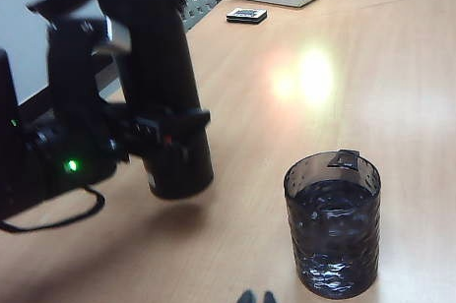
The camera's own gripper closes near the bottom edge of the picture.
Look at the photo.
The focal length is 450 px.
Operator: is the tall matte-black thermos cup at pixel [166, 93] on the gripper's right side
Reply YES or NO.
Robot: NO
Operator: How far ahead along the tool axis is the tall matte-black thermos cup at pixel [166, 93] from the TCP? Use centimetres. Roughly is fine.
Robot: 29cm
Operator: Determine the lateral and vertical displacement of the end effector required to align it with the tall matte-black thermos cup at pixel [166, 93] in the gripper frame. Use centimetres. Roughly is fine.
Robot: 11cm to the left and 10cm down
